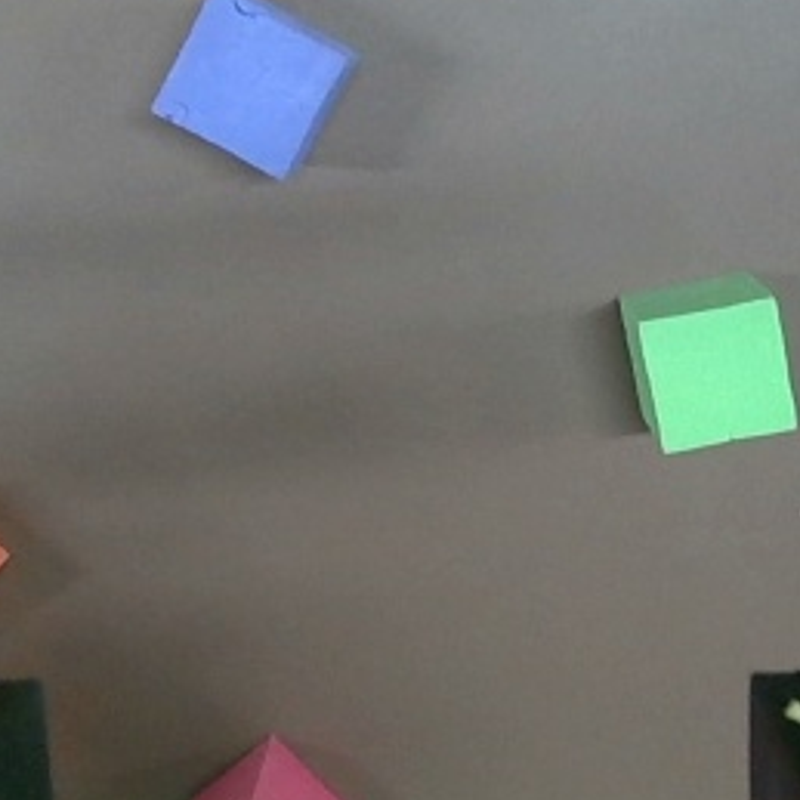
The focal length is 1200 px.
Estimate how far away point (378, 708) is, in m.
0.60
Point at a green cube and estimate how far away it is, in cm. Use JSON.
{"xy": [708, 356], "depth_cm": 50.5}
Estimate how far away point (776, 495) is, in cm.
57.6
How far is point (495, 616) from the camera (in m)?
0.59
